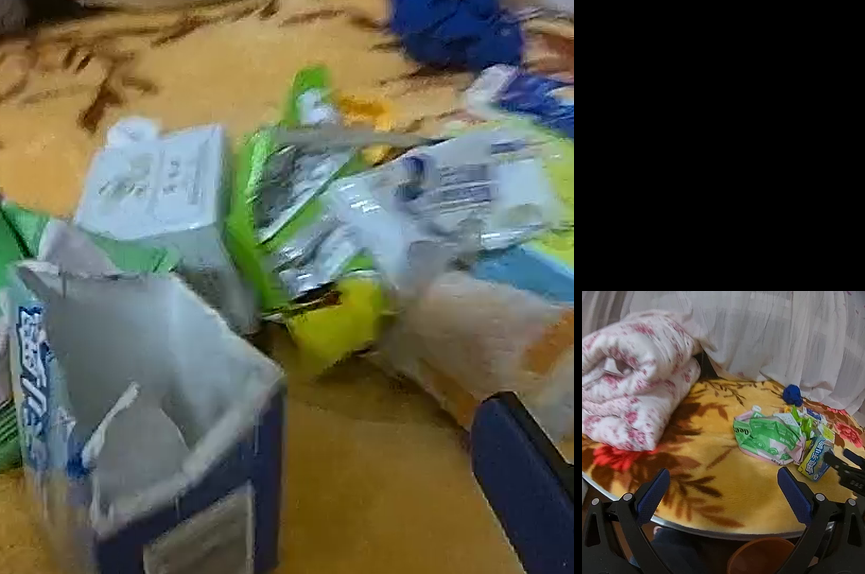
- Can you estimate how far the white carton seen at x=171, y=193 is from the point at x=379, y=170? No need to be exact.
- The distance is about 0.08 m.
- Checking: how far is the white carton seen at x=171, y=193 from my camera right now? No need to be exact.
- About 0.23 m from the camera.
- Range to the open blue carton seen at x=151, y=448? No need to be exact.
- Roughly 0.12 m.
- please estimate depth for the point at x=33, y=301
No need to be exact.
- Its depth is about 0.12 m.
